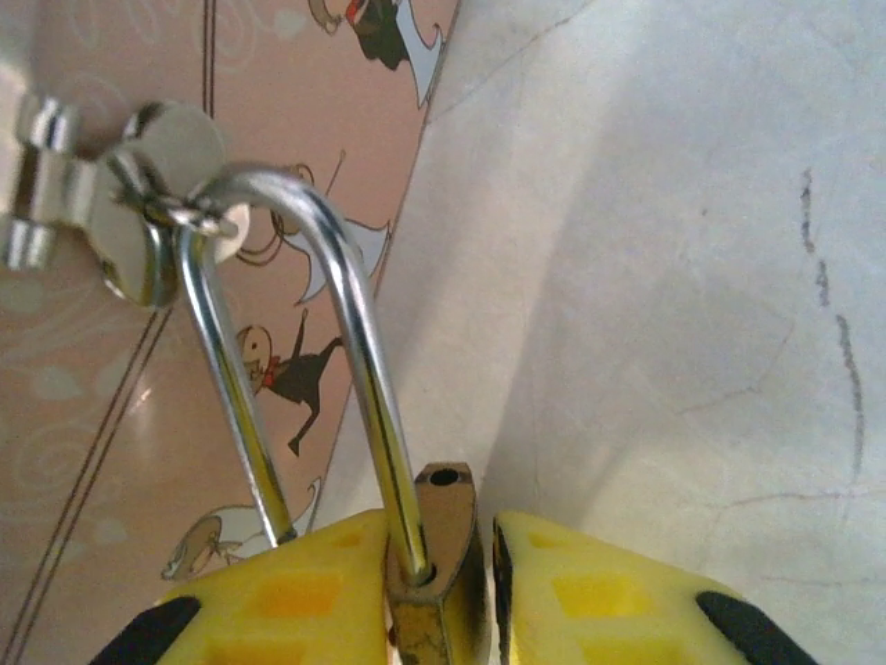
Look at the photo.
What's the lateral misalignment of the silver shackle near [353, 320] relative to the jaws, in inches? left by 0.4 inches
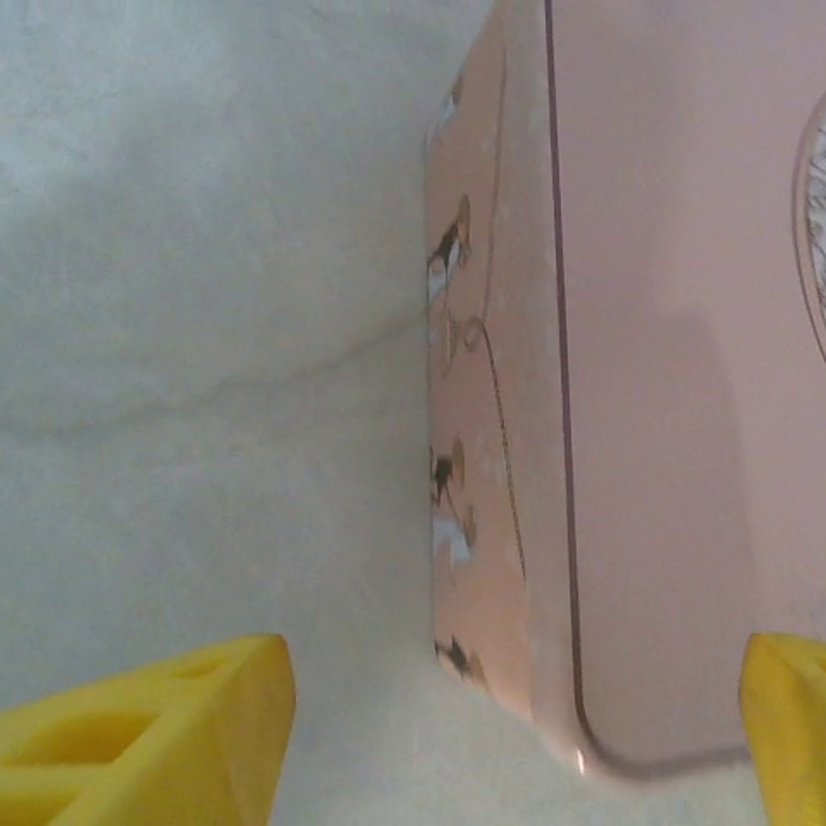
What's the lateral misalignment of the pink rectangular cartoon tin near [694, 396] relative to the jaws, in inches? right by 1.4 inches
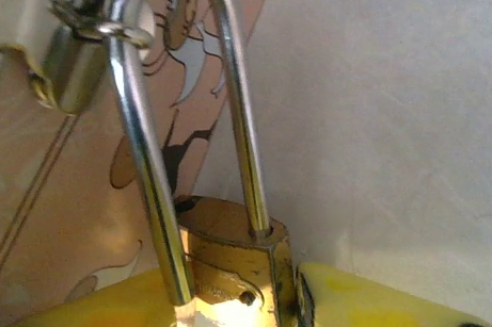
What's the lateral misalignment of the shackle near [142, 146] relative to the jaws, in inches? left by 0.6 inches
